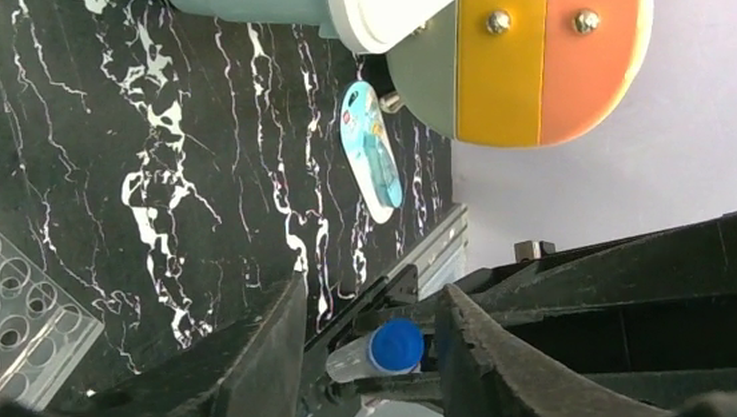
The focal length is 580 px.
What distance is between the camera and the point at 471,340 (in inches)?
3.66

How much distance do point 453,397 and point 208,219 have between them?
338mm

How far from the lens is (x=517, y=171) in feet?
2.720

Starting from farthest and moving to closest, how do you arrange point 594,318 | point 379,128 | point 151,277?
point 379,128 > point 151,277 > point 594,318

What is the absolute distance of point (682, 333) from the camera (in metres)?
0.179

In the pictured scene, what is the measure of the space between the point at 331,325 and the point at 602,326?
0.409 meters

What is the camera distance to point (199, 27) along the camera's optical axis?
15.10 inches

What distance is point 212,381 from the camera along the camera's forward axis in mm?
74

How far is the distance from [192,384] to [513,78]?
1.622 feet

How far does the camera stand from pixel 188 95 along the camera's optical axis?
38.3 cm

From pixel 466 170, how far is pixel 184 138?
21.57 inches

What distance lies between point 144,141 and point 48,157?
0.063 meters

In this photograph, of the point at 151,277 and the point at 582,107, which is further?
the point at 582,107

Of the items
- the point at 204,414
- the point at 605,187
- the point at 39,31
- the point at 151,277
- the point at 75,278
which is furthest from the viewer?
the point at 605,187

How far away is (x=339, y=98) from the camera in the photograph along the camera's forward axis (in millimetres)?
547

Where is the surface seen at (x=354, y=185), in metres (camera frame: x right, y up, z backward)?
(-0.014, 0.024, -0.591)

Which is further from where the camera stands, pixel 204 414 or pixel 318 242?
pixel 318 242

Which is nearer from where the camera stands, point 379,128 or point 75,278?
point 75,278

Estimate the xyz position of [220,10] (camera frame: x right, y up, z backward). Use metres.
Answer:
(-0.085, 0.115, -0.333)

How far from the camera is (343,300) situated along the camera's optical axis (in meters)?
0.601

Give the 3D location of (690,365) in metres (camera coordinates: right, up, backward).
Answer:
(0.100, -0.048, -0.176)

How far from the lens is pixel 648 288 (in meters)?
0.171

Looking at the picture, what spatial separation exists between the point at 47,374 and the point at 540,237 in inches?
27.10
